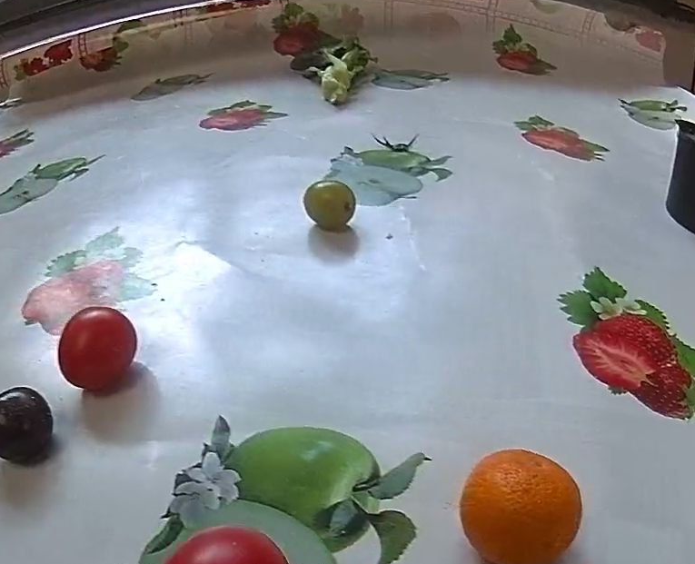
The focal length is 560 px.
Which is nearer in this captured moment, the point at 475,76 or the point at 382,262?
the point at 382,262

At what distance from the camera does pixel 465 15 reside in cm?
63.5

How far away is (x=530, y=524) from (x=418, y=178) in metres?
0.26

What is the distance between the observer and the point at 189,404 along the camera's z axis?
196mm

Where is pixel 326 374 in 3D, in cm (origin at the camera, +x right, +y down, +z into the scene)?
(-0.8, 3.5, 20.9)

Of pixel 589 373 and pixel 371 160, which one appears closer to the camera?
pixel 589 373

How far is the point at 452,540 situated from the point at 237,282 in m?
0.16

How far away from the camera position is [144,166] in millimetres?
396

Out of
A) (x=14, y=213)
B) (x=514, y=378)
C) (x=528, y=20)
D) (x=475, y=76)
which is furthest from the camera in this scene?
(x=528, y=20)

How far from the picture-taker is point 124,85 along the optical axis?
0.65 metres

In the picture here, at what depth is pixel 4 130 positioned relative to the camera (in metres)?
0.59

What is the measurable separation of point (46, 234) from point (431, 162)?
25.4cm

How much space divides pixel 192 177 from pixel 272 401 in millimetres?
219

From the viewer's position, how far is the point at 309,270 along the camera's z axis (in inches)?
10.53

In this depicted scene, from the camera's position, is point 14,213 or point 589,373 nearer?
point 589,373

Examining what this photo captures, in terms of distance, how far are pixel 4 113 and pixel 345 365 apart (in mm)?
686

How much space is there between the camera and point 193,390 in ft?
0.67

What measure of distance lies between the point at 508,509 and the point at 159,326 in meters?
0.17

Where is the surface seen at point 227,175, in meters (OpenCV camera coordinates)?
(-0.076, -0.073, 0.366)

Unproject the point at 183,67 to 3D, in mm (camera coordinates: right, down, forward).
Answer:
(-190, -286, 666)

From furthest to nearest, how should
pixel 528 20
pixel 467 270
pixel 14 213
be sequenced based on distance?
pixel 528 20, pixel 14 213, pixel 467 270

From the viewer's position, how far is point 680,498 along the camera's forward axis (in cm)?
16.2

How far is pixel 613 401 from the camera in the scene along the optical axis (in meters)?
0.20
